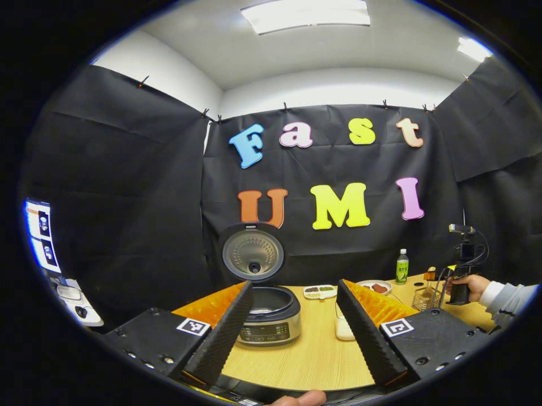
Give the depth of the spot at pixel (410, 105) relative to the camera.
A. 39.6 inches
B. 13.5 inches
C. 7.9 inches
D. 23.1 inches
A
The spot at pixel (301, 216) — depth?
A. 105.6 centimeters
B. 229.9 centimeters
A
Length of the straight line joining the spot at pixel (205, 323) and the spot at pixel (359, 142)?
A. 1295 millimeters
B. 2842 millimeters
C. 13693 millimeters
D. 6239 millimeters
A
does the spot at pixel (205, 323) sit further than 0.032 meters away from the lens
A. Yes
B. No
A
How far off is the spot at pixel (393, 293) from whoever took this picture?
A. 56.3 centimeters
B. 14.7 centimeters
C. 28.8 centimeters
A
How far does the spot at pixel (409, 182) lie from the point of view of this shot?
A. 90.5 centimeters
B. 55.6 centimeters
A
